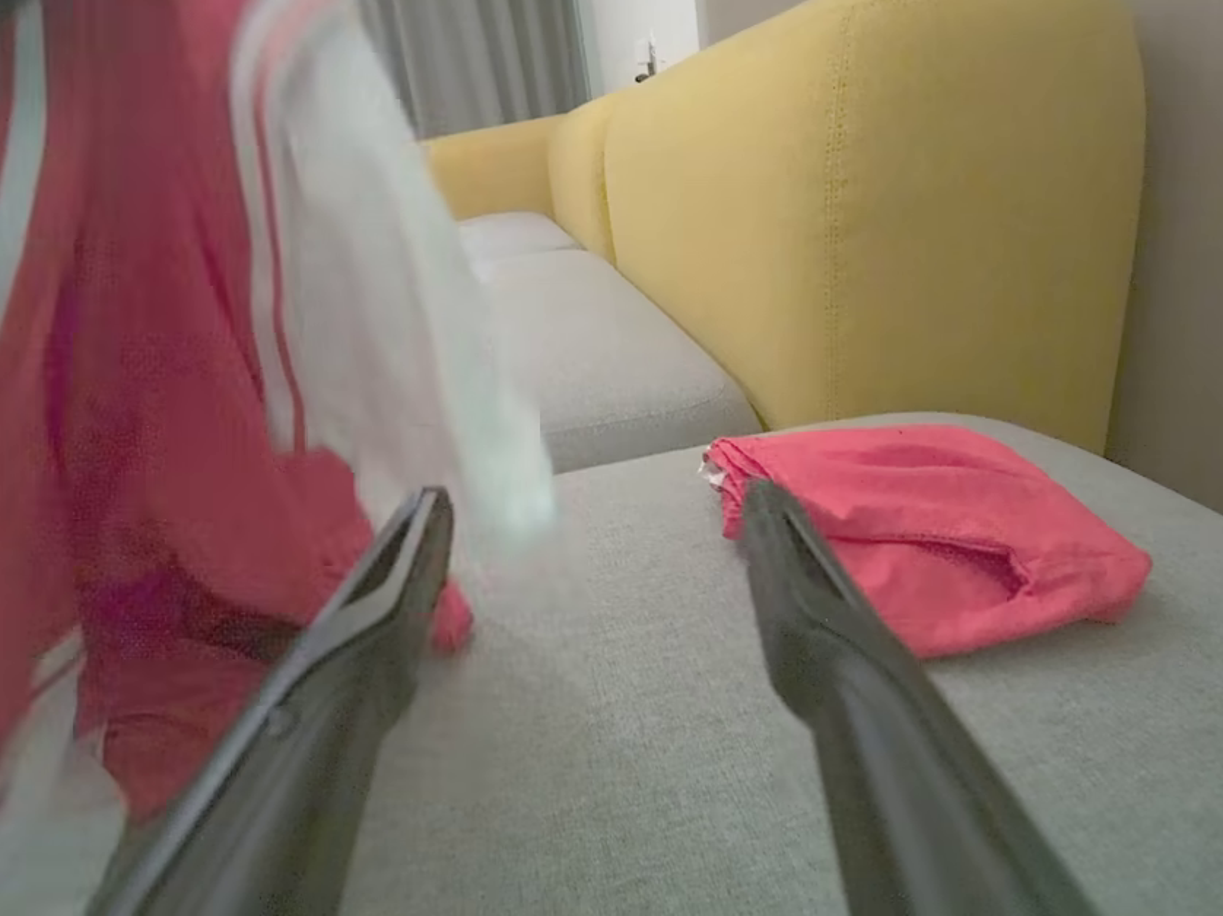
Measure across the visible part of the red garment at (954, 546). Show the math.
True span ~ 15.1 cm
Edges: (773, 434), (1075, 621)
Span in the image = sqrt((1075 - 773)**2 + (621 - 434)**2) = 355 px
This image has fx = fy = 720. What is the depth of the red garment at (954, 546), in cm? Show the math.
Depth = focal length * true span / span in the image = 720 * 15.1 / 355 = 30.6 cm
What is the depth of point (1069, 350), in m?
0.625
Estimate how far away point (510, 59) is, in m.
3.286
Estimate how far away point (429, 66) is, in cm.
325.0
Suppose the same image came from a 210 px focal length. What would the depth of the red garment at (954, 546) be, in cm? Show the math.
Depth = focal length * true span / span in the image = 210 * 15.1 / 355 = 8.9 cm
